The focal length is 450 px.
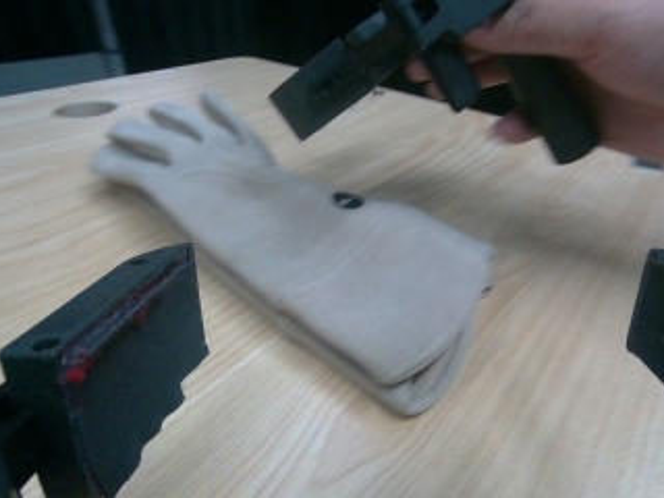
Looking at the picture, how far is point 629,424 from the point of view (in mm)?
147

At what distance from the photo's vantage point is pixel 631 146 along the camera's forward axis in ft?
0.642

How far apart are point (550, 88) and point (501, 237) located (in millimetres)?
85

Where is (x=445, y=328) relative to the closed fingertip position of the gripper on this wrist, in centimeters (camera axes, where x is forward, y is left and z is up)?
(5.3, -2.2, -2.2)

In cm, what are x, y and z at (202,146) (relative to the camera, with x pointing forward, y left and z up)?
(25.3, 7.0, 5.6)

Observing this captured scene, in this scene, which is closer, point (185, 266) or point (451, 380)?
point (185, 266)

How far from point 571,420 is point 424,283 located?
72 millimetres

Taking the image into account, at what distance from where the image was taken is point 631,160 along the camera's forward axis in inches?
13.31

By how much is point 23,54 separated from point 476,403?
66.82 inches

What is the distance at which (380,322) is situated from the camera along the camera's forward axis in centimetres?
17.0

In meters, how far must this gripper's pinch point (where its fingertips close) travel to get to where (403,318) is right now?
0.062

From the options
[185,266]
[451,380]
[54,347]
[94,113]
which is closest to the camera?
[54,347]

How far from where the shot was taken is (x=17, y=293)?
0.209 metres

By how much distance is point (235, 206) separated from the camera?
0.741 feet

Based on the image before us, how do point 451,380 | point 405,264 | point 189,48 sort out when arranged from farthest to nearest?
point 189,48 > point 405,264 > point 451,380

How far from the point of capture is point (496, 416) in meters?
0.152

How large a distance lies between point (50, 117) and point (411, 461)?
415 mm

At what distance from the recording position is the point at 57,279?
0.218 m

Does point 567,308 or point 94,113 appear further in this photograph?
point 94,113

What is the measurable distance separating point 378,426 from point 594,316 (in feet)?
0.376

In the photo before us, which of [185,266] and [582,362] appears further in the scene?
[582,362]

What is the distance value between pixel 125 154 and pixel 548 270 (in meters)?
0.243

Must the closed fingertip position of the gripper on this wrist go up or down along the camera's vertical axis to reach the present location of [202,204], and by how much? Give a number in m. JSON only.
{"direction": "up", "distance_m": 0.030}

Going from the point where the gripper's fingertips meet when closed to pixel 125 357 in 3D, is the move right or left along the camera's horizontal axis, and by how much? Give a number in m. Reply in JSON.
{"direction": "left", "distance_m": 0.051}

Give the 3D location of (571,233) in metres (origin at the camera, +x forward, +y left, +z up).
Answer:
(0.251, -0.140, 0.009)

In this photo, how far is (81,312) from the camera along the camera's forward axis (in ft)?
0.225

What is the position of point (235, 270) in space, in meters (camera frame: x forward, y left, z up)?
(0.204, 0.042, -0.010)
